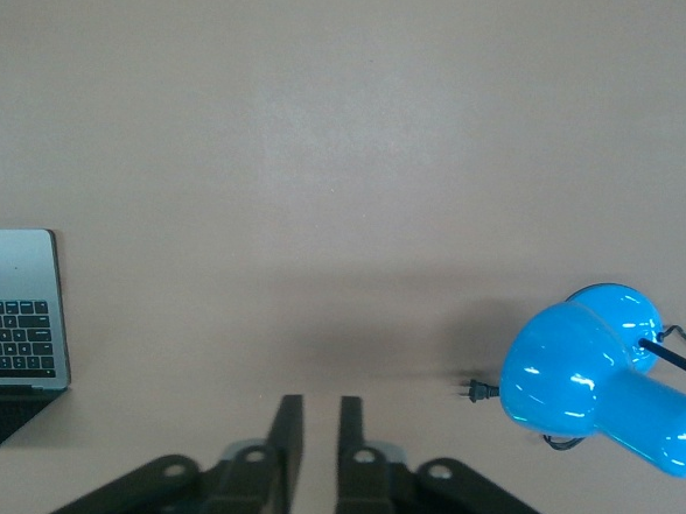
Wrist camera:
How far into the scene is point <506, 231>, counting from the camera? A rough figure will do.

Roughly 55 centimeters

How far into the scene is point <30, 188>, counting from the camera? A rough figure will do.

Roughly 57 centimeters

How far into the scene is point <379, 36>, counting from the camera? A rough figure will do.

Roughly 52 centimeters

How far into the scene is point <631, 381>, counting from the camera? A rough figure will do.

Roughly 31 centimeters

